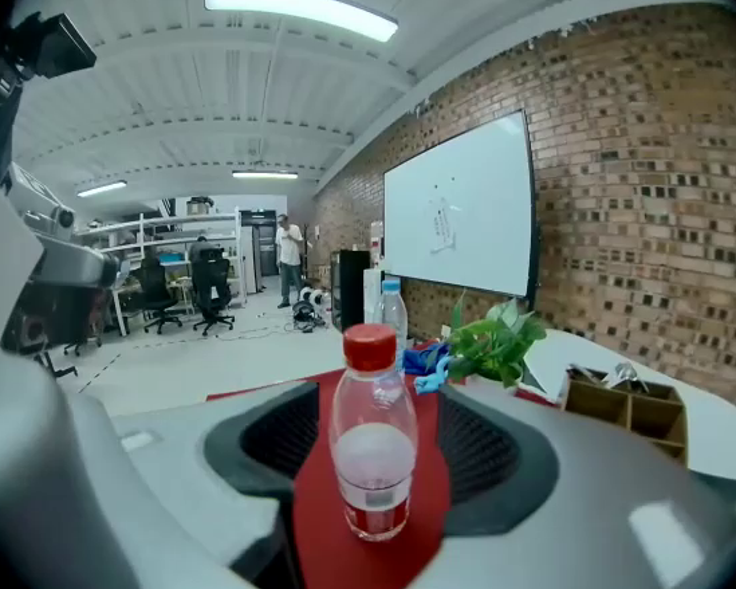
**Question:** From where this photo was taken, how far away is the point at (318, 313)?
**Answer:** About 3.2m.

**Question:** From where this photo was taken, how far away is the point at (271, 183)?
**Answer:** About 4.2m.

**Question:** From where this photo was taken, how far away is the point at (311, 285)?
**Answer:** About 4.1m.

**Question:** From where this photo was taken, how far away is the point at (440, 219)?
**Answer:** About 1.2m.

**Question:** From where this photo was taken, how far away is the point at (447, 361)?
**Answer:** About 0.5m.

